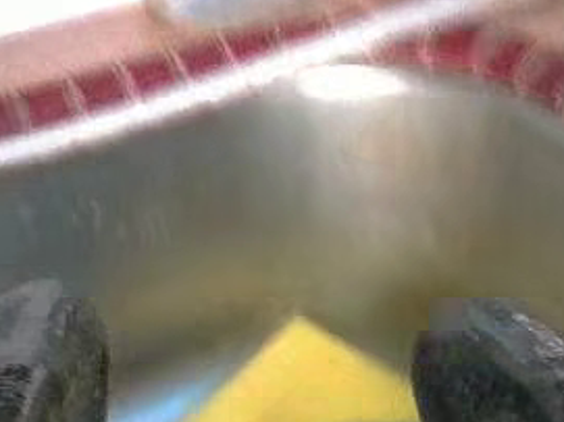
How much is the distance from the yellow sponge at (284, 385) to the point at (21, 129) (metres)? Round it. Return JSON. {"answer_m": 0.14}
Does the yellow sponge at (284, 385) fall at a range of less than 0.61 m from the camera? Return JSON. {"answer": true}
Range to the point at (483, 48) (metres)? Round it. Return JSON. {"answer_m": 0.28}
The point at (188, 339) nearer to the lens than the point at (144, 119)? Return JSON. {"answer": false}
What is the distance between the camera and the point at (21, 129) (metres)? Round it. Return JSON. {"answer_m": 0.26}
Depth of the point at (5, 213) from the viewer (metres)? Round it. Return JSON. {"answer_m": 0.26}
